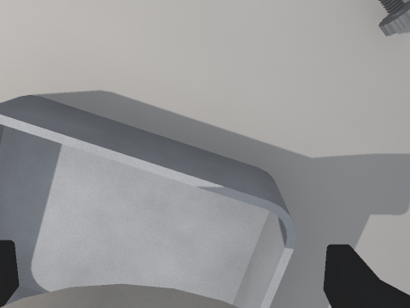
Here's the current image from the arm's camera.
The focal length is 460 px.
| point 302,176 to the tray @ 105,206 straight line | 10.1 cm |
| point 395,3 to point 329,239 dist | 11.7 cm |
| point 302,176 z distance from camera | 23.0 cm |
